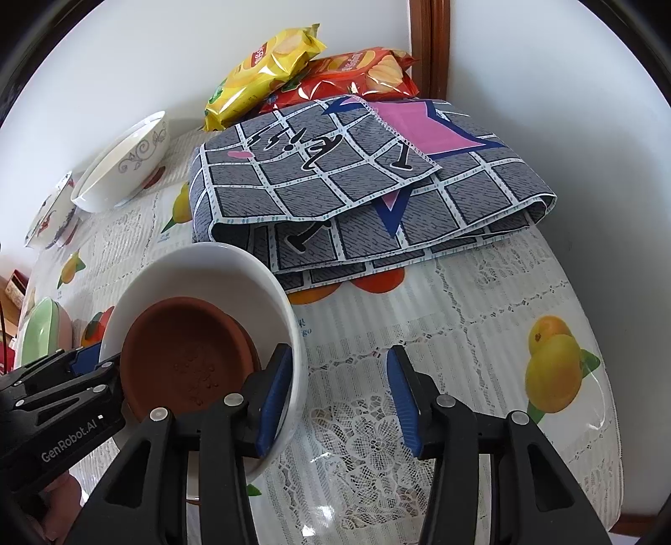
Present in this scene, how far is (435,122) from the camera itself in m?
0.178

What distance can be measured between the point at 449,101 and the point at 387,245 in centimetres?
41.8

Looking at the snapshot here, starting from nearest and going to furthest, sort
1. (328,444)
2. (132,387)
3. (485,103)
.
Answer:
1. (132,387)
2. (328,444)
3. (485,103)

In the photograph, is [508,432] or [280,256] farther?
[280,256]

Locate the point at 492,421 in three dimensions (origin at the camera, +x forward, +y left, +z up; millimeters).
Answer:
(68, -52, -46)

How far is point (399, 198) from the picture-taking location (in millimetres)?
164

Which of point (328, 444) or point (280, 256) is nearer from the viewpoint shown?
point (328, 444)

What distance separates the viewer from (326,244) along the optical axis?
6.14 inches

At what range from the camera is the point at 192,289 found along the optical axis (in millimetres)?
126

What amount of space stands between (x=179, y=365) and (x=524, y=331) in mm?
205

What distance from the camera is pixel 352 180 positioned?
0.540 feet

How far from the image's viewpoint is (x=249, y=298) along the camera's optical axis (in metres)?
0.124

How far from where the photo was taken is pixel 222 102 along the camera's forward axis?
239mm

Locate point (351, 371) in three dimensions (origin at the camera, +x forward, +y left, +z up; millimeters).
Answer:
(138, -6, -47)

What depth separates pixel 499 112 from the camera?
26.1cm

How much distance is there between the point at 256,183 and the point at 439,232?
0.122m

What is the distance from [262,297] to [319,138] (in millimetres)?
145

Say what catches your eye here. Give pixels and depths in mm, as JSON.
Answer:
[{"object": "white bowl", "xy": [200, 268], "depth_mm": 121}]
